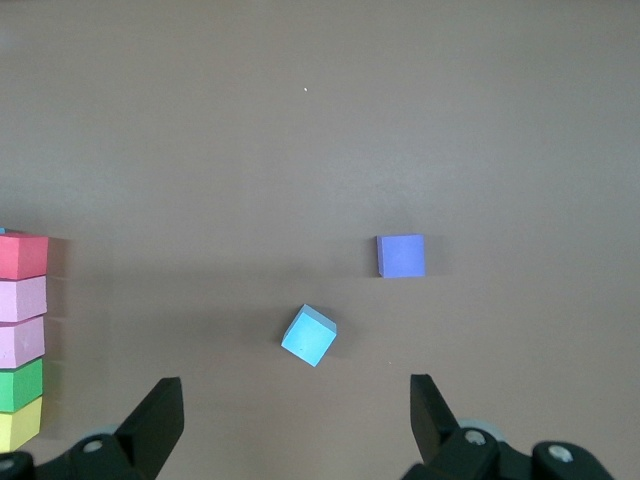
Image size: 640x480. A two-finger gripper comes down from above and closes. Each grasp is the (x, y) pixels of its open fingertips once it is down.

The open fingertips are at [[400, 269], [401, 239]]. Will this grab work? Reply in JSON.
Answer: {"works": false, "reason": "too_narrow"}

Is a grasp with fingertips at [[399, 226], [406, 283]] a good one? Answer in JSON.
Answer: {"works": true}

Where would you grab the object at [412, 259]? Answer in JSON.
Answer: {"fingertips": [[400, 280], [401, 228]]}

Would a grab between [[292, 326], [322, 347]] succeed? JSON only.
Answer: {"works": false, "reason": "too_narrow"}

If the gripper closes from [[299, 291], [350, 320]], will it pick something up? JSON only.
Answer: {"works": false, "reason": "misses"}

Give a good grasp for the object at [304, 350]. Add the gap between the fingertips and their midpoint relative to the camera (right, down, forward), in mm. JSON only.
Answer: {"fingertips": [[287, 318], [332, 347]], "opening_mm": 82, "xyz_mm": [-19, 140, 591]}

